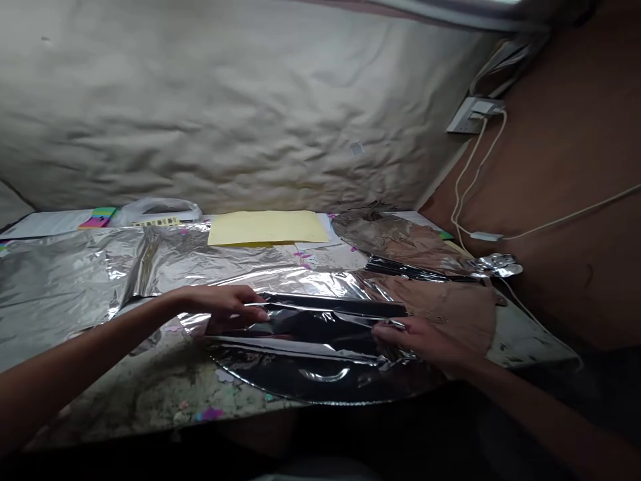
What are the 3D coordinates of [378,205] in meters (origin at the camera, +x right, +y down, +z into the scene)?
(0.200, -0.164, 0.775)

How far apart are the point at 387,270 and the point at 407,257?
0.347ft

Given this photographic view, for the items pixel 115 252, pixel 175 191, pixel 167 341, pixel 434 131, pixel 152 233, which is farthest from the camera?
pixel 434 131

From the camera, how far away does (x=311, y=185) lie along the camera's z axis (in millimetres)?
621

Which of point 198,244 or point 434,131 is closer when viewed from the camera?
point 198,244

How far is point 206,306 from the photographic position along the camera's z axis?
26.7cm

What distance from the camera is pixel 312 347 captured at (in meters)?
0.315

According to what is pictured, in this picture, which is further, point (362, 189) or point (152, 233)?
point (362, 189)

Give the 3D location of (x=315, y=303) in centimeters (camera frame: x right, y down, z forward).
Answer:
(-1.0, 15.8, 39.9)

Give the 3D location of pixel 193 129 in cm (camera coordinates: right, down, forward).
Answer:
(-27.8, -32.2, 42.1)

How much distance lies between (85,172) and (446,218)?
1003 millimetres

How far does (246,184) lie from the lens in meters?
0.567

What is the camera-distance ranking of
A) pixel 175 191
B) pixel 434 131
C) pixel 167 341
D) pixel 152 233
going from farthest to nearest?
pixel 434 131 → pixel 175 191 → pixel 152 233 → pixel 167 341

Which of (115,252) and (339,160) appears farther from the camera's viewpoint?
(339,160)

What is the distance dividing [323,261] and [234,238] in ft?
0.798

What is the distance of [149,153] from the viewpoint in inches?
17.00

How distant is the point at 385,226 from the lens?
2.494 ft

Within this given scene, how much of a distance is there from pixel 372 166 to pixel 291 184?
24.2cm

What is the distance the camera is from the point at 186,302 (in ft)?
0.834

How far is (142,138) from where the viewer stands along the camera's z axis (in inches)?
16.06

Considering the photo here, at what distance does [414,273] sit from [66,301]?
715 millimetres

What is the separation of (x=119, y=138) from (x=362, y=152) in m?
0.577

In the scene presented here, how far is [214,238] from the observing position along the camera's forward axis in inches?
20.17
